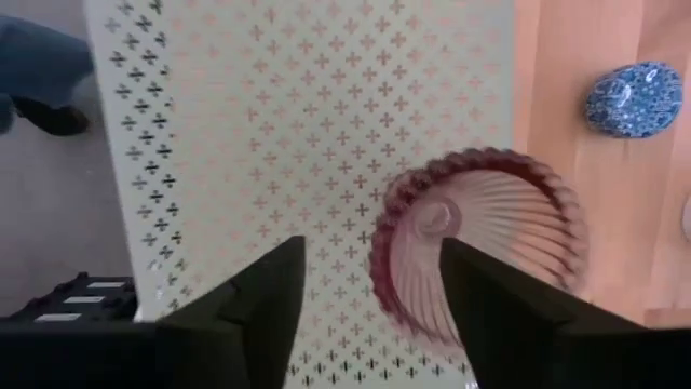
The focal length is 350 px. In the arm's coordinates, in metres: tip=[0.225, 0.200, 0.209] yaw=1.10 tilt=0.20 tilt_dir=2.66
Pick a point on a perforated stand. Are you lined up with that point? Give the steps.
Perforated stand: pixel (271, 130)
Going straight down, the gripper lands at: (363, 201)
Gap right in the picture ≈ -0.049 m
Gap up in the picture ≈ 0.039 m
Picture right, in the arm's axes = (cos(yaw), sin(yaw)) = (cos(1.10), sin(1.10)) = (0.454, 0.891)
Picture up, in the arm's axes = (-sin(yaw), cos(yaw)) = (-0.891, 0.454)
Move = gap right * picture right + gap up * picture up = -0.049 * (0.454, 0.891) + 0.039 * (-0.891, 0.454) = (-0.057, -0.026) m
New position = tip + move = (0.225, 0.200) + (-0.057, -0.026) = (0.168, 0.174) m
Distance to move = sqrt((-0.057)^2 + (-0.026)^2) = 0.063 m
Lined up (within 0.02 m)? 0.063 >= 0.02, so no
